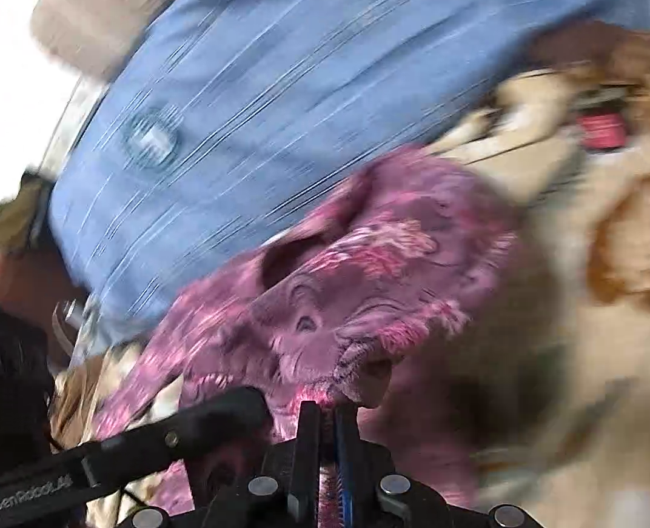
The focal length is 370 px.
measured depth of the spot at pixel (x=258, y=168) = 546 millimeters.
closer to viewer the spot at pixel (x=308, y=154) vs the spot at pixel (x=102, y=258) = The spot at pixel (x=308, y=154).
sensor-to-spot at pixel (x=367, y=56) distance = 401 millimeters.
sensor-to-spot at pixel (x=211, y=264) distance = 664 millimeters.
the spot at pixel (x=78, y=347) z distance from camera = 781 millimeters.
the spot at pixel (x=202, y=171) depth estimate = 576 millimeters.
